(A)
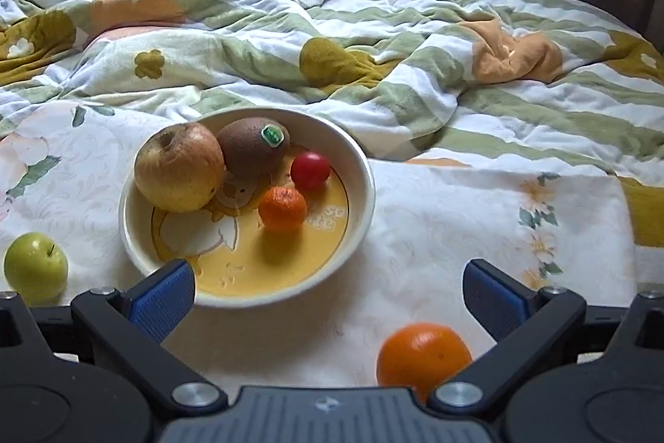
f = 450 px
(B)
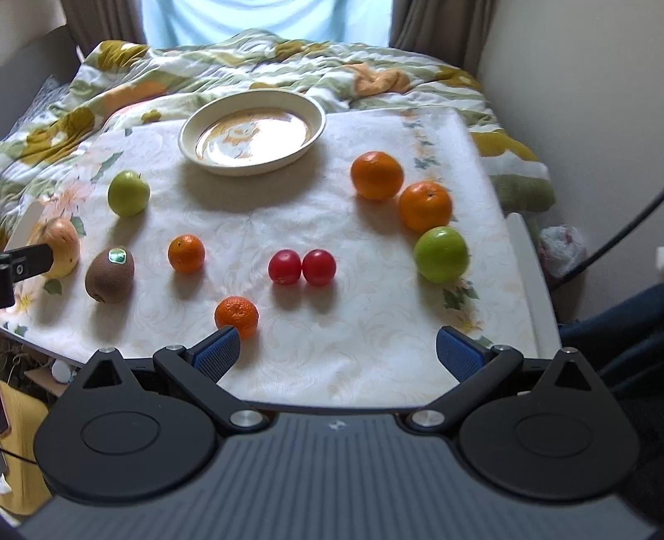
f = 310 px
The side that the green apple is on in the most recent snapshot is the right.
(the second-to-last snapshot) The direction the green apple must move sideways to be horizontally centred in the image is right.
